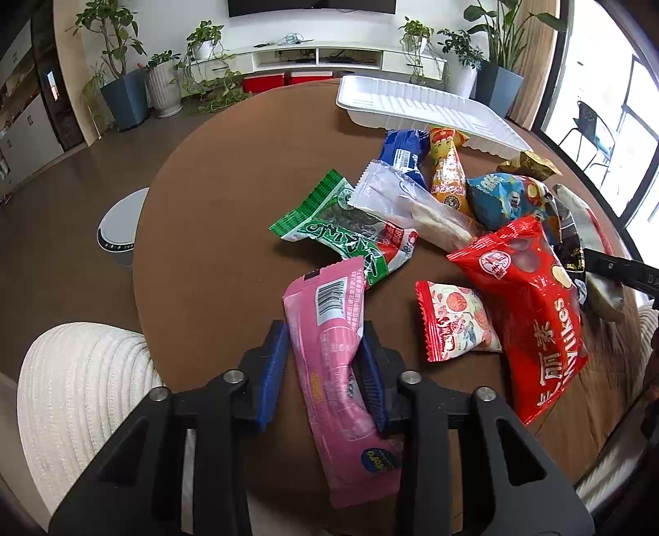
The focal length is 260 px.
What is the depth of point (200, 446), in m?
0.047
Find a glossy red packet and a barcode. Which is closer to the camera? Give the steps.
Glossy red packet: pixel (529, 292), depth ≈ 8.8 cm
Barcode: pixel (330, 296), depth ≈ 11.1 cm
Comparison: 8.8 < 11.1
Answer: glossy red packet
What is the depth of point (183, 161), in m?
0.224
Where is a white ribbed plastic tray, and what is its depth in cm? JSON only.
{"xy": [376, 103], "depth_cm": 31.7}
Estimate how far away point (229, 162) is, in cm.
21.8
